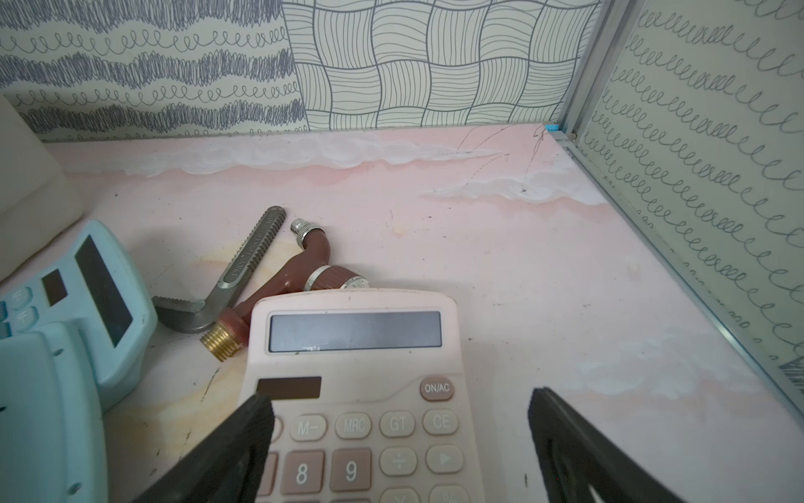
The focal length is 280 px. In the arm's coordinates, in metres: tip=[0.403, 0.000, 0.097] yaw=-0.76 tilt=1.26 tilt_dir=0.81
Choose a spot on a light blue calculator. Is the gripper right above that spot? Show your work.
Light blue calculator: at (79, 317)
Where the gripper would land: (398, 450)
Offset right in the image ≈ -0.198 m
Offset up in the image ≈ 0.060 m
Image right, in the arm's axes = (cos(yaw), sin(yaw)) = (cos(-0.76), sin(-0.76)) = (0.725, -0.689)
Image up, in the arm's axes = (-sin(yaw), cos(yaw)) = (0.689, 0.725)
Move = offset right × image right + offset up × image up = -0.198 × (0.725, -0.689) + 0.060 × (0.689, 0.725) = (-0.102, 0.180) m
New position = tip + move = (0.403, 0.000) + (-0.102, 0.180) = (0.301, 0.180) m
Distance to move = √((-0.102)² + 0.180²) = 0.207 m
Lined up (within 0.02 m)? 0.207 ≥ 0.02, so no
